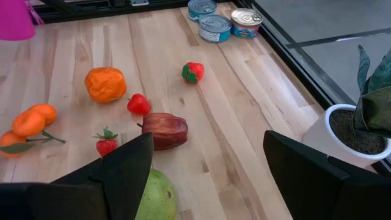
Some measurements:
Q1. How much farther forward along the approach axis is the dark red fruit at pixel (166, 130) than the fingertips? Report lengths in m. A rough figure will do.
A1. Estimated 0.18 metres.

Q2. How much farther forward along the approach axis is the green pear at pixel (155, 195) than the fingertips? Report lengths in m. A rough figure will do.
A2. Estimated 0.09 metres.

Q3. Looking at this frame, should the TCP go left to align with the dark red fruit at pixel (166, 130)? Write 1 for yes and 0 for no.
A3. 1

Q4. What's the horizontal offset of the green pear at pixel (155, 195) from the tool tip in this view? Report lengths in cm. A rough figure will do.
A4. 6 centimetres to the left, approximately.

